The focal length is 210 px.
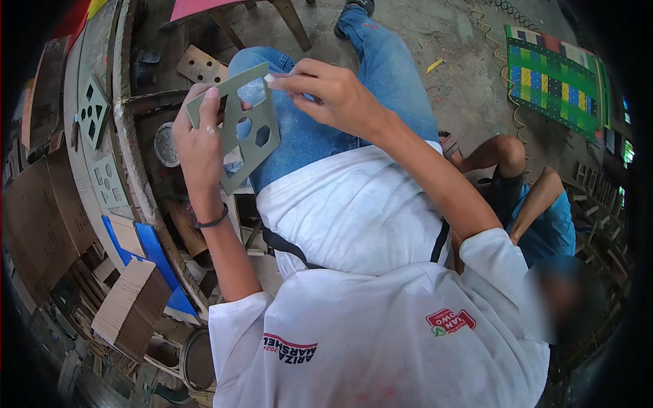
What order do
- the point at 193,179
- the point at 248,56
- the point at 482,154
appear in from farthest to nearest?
1. the point at 482,154
2. the point at 248,56
3. the point at 193,179

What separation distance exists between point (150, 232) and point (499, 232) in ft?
2.069

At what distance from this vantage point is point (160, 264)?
39.8 centimetres

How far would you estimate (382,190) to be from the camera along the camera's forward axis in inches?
11.36

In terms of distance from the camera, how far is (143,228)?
0.337 metres

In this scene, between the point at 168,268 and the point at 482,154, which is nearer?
the point at 168,268

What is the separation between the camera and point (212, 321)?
26.8 centimetres

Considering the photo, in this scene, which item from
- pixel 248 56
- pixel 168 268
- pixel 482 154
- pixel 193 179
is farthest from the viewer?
pixel 482 154

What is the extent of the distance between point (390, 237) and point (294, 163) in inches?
6.97

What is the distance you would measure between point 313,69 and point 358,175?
162mm

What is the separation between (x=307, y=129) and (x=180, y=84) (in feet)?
1.656

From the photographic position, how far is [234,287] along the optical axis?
273mm

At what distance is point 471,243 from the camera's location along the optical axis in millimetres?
233

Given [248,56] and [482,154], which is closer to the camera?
[248,56]

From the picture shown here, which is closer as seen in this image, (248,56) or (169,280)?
(248,56)

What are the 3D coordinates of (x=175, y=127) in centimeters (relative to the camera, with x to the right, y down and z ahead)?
(-14.4, -8.0, 15.7)

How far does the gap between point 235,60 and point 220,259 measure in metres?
0.355

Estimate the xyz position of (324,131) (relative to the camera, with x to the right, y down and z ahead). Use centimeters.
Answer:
(0.3, -12.0, 30.6)

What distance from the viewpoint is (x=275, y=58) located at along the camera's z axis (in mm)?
313

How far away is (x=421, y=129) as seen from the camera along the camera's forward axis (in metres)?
0.301

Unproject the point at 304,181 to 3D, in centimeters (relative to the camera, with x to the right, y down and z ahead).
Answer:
(-2.6, -4.2, 30.8)

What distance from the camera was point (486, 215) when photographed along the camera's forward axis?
0.716 ft

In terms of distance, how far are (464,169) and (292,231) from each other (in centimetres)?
81.9
